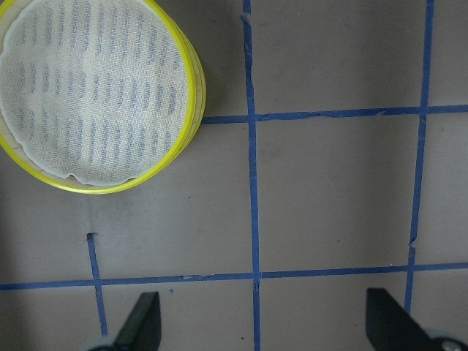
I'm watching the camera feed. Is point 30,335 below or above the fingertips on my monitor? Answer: In the photo, point 30,335 is below the fingertips.
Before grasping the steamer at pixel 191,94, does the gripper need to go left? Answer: yes
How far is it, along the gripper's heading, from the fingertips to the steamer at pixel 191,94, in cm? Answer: Looking down the gripper's axis, the fingertips are behind the steamer at pixel 191,94 by 19.2 centimeters.
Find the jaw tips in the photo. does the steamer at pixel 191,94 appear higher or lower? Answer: In the photo, the steamer at pixel 191,94 appears higher than the jaw tips.
